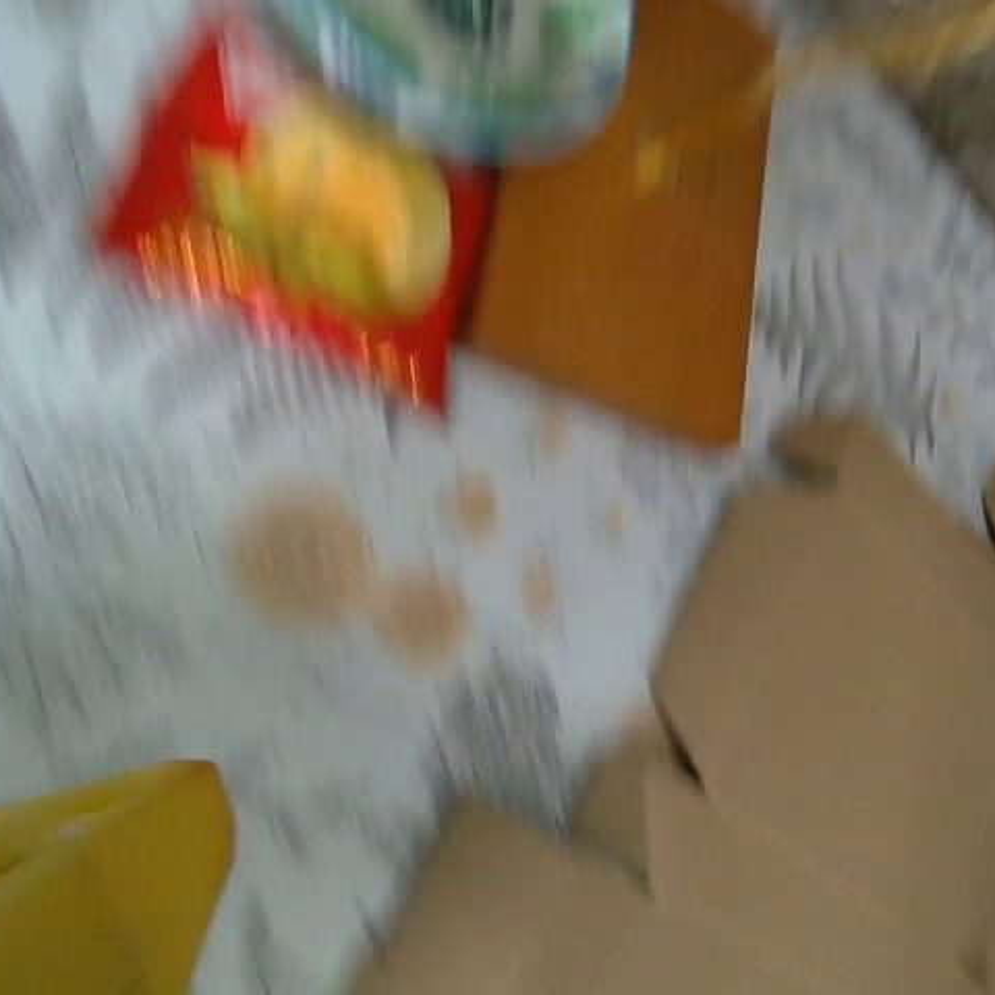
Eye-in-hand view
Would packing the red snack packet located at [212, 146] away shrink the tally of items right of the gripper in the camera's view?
No

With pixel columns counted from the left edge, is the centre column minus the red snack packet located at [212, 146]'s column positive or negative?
Positive

